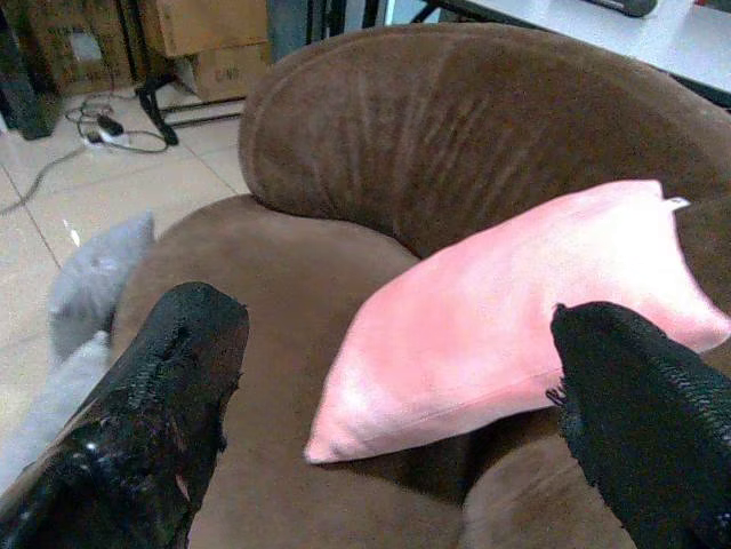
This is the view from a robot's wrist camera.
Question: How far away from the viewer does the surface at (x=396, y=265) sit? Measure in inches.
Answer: 30.9 inches

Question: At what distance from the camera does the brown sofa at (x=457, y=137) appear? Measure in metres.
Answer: 0.706 metres

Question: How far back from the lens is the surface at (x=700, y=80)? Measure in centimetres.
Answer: 63.8 centimetres

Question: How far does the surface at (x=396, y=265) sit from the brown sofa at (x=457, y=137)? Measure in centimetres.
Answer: 22.7 centimetres

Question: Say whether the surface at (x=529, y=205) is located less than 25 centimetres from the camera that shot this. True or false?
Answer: false

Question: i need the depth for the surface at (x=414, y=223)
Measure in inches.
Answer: 31.1 inches

